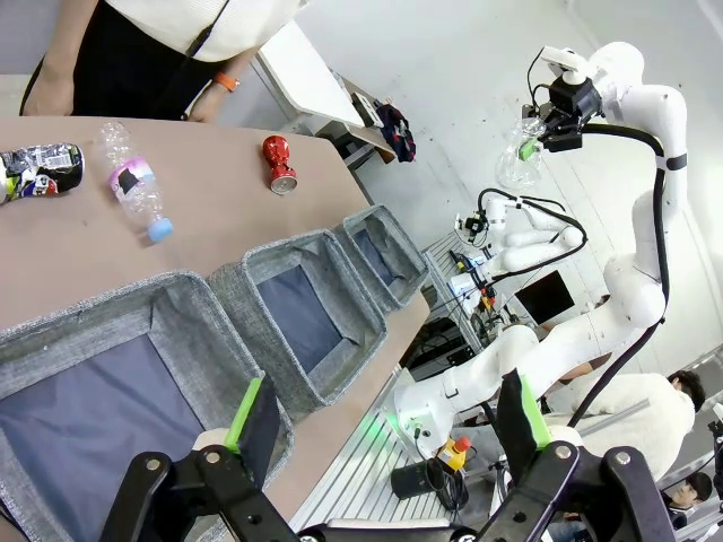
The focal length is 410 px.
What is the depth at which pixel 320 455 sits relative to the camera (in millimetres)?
545

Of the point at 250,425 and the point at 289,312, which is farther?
the point at 289,312

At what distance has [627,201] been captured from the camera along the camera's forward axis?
9.948 feet

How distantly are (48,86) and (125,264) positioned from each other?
334 mm

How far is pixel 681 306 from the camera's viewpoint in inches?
115.53

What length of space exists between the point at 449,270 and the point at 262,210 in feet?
5.06

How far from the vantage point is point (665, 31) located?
1937 mm

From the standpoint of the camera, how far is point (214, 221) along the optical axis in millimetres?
594

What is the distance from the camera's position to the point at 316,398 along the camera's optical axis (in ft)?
1.57

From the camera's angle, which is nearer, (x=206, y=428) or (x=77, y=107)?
(x=206, y=428)

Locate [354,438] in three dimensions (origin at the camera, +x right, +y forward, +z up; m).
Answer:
(-0.025, 0.847, -0.352)

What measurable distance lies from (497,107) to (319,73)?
7.616 feet

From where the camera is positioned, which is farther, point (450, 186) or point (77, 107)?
point (450, 186)

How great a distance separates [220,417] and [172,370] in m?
0.08

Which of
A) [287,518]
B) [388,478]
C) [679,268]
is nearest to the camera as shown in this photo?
[287,518]

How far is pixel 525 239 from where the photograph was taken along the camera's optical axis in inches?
84.38

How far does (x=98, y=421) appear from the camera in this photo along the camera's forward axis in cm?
30.8

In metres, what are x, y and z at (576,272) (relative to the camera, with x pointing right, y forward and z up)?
(1.863, 3.307, 0.038)

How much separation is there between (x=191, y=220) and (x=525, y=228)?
1988mm

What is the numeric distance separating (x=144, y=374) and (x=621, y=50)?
2.938 feet

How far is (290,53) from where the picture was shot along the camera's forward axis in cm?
129.6

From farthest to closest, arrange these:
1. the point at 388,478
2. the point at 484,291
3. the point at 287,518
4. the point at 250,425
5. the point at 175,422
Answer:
the point at 484,291 > the point at 388,478 > the point at 287,518 > the point at 175,422 > the point at 250,425

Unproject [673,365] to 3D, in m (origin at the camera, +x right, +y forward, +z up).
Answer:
(2.913, 3.046, -0.835)
